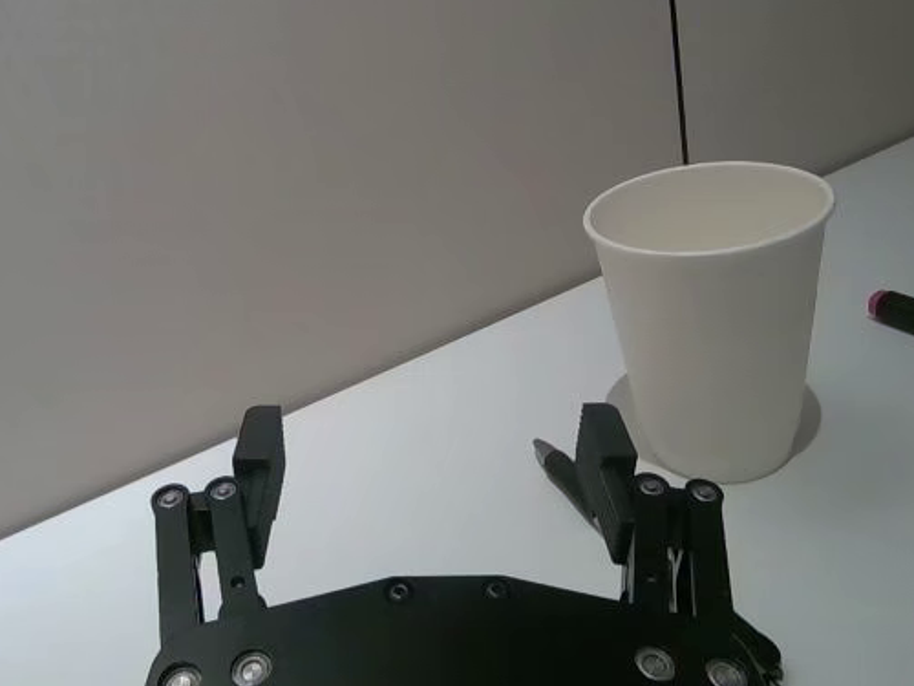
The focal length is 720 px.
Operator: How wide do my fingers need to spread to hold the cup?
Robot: approximately 73 millimeters
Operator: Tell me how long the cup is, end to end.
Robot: approximately 130 millimeters
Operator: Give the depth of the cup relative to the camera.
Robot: approximately 263 millimeters
